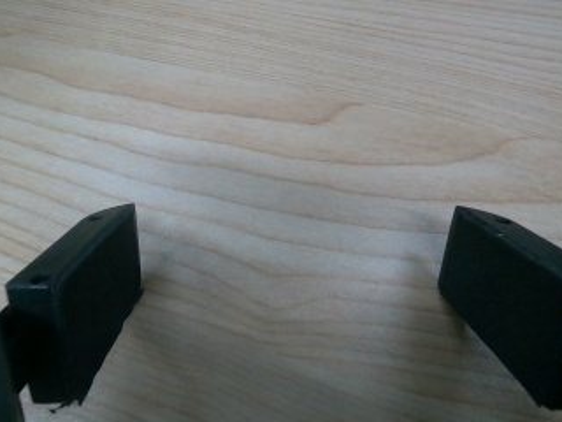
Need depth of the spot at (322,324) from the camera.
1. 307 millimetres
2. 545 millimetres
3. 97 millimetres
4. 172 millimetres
3
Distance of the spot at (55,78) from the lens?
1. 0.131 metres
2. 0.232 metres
1
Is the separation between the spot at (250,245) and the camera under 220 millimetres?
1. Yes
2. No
1
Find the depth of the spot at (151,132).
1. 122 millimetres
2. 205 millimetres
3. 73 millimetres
1
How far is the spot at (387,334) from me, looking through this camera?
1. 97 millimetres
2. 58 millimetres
1
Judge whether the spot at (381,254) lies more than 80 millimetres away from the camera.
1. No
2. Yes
2
